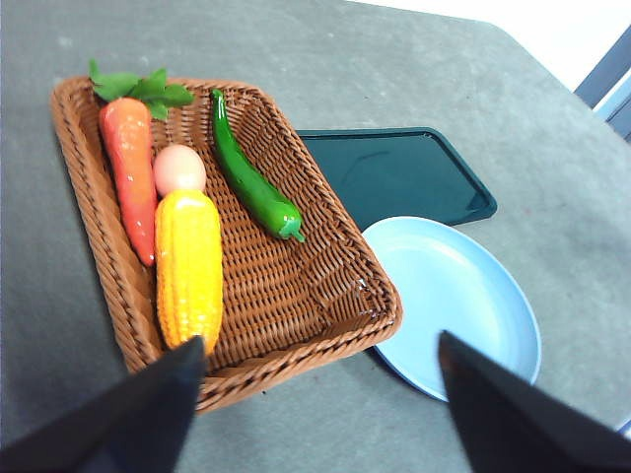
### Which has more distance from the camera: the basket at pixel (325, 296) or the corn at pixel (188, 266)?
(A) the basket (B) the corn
A

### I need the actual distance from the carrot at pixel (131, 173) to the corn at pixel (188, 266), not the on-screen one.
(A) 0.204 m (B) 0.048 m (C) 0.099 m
C

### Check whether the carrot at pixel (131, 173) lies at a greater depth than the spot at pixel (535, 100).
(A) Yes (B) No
B

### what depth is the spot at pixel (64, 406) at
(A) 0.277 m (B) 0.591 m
A

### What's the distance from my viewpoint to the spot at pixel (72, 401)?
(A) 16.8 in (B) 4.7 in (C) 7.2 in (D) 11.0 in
D

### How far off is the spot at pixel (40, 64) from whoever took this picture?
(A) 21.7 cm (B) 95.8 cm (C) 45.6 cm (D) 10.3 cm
C

